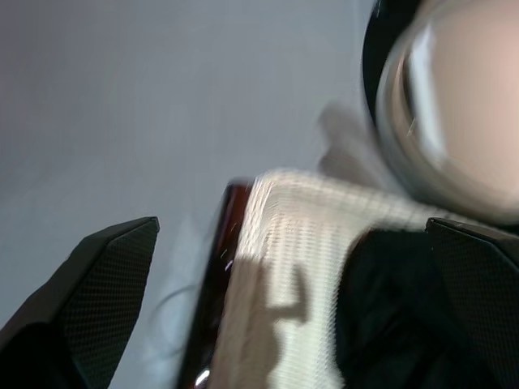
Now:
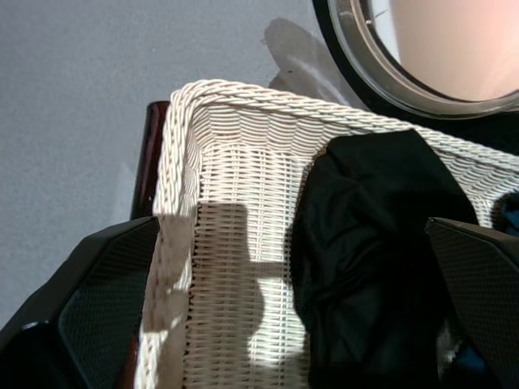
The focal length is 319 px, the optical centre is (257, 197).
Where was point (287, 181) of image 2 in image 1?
[334, 249]
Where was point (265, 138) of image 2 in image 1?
[319, 215]
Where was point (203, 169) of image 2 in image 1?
[269, 234]
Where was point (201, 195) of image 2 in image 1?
[266, 254]
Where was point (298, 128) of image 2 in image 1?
[346, 209]
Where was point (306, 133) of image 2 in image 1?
[352, 213]
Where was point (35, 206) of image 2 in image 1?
hidden
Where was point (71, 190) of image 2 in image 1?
hidden
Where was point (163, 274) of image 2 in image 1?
[236, 311]
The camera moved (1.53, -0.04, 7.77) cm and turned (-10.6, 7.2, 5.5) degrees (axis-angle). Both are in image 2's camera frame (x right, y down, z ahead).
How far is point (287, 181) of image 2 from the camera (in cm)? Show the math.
Match in image 1: (334, 249)
Lens distortion: small
Without the rotation = (334, 249) rotated by (10.6, -7.2, -5.5) degrees = (294, 184)
Parallax in x = 294 - 287 = 7 px, too small to triangulate
Estimated depth: about 28.2 cm
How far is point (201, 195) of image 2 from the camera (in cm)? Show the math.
Match in image 1: (266, 254)
Lens distortion: small
Without the rotation = (266, 254) rotated by (10.6, -7.2, -5.5) degrees = (228, 195)
Parallax in x = 228 - 201 = 27 px
Pixels from centre = 228 - 257 = -29 px
Depth = (focal length * move right - pixels from centre * move ahead) / parallax = (319 * 1.53 - (-29) * 7.77) / 27 = (488.07 - (-225.33)) / 27 = 713.4 / 27 = 26.4 cm
